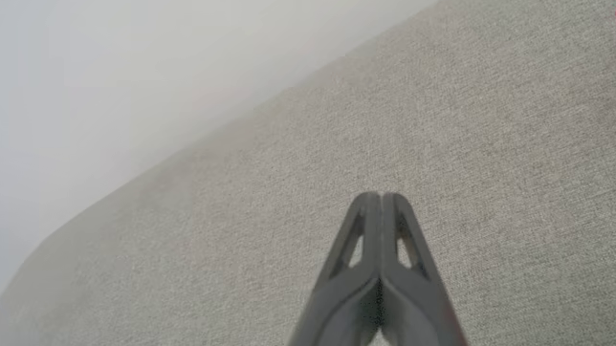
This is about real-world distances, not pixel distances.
### Give me the direct distance from pixel x=214, y=43 to pixel x=322, y=134. Roughly is fine. Say it as you would aloud.
three hundred five millimetres

### I need the actual distance from pixel x=543, y=20 to pixel x=552, y=142, not the on-screen one. Roughly is fine. Say it as you would aloud.
one hundred millimetres

### Taking 1000 millimetres as the threshold, is pixel x=103, y=337 beyond it from the camera? Return a boolean.
false

### Are the camera and pixel x=552, y=142 more than 99 millimetres apart? Return a boolean.
true

